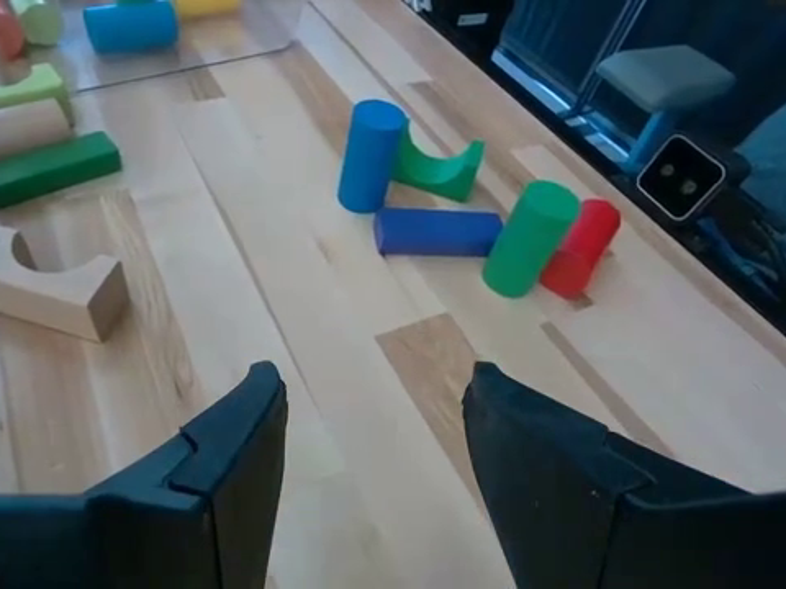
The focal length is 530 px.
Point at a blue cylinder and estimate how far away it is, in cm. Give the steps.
Location: (379, 120)
Edge pixels: (356, 212), (383, 102)
Size in pixels = √((383 − 356)² + (212 − 102)²) = 113 px
True size ≈ 6.4 cm
Depth = focal length × true size / size in pixels = 530 × 6.4 / 113 = 30.0 cm
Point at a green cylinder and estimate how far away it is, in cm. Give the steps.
Location: (546, 210)
Edge pixels: (497, 292), (561, 185)
Size in pixels = √((561 − 497)² + (292 − 185)²) = 125 px
True size ≈ 6.5 cm
Depth = focal length × true size / size in pixels = 530 × 6.5 / 125 = 27.6 cm
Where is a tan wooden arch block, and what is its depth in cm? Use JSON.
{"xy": [74, 301], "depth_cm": 22.2}
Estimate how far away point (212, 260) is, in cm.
28.5
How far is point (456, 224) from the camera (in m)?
0.306
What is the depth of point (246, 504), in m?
0.071
